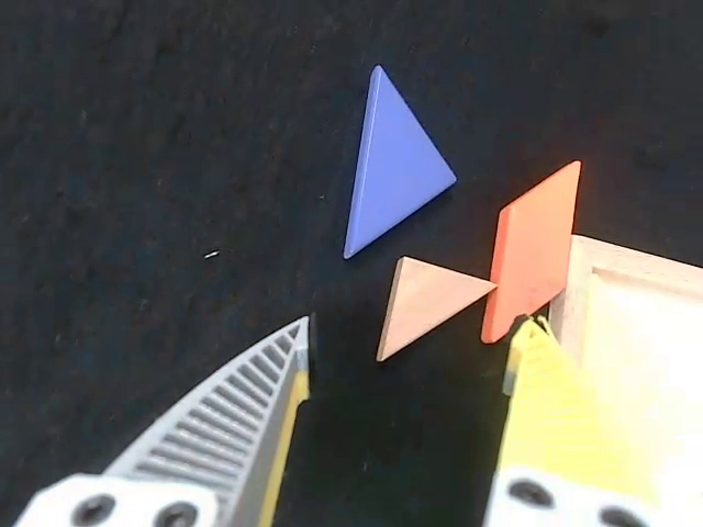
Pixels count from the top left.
Q1. distance from camera to the small pale wooden triangle seen at (423,302)?
[A] 167 millimetres [B] 91 millimetres
A1. [A] 167 millimetres

Q2. Between the orange parallelogram seen at (535,247) and the spot at (99,455), which is at greater depth?
[A] the orange parallelogram seen at (535,247) [B] the spot at (99,455)
A2. [A] the orange parallelogram seen at (535,247)

Q3. Less than 64 millimetres between the lens and the spot at (17,190)?
[A] Yes [B] No
A3. [B] No

